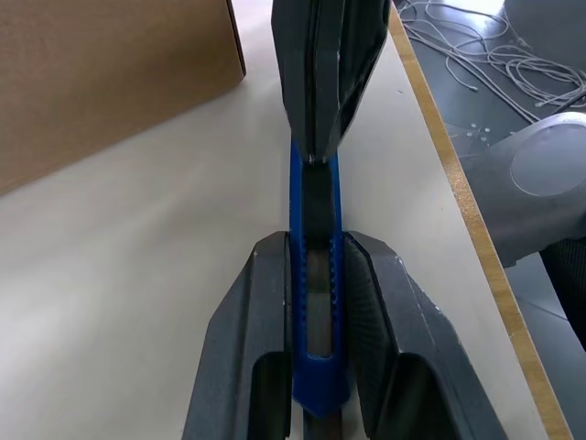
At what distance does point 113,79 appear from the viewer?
0.395 feet

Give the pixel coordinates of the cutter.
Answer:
(316, 275)

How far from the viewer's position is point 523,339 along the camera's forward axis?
3.79 inches

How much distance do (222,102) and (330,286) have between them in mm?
95

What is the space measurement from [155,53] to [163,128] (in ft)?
0.104

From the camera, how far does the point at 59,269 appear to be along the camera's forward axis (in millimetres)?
124

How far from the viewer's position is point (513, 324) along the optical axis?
0.323ft

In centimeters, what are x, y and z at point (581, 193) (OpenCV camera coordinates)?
(19.5, -1.8, 23.8)

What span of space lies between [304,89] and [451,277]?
2.69 inches

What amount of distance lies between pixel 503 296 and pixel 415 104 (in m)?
0.080

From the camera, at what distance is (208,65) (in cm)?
13.0

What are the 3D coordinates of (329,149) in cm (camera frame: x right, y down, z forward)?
(1.0, -2.0, 10.0)

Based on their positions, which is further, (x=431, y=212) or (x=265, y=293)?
(x=431, y=212)

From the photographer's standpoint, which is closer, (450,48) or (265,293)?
(265,293)

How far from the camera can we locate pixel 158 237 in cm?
12.3

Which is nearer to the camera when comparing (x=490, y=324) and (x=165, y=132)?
(x=490, y=324)

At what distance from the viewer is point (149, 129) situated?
140mm

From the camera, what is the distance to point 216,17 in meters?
0.119
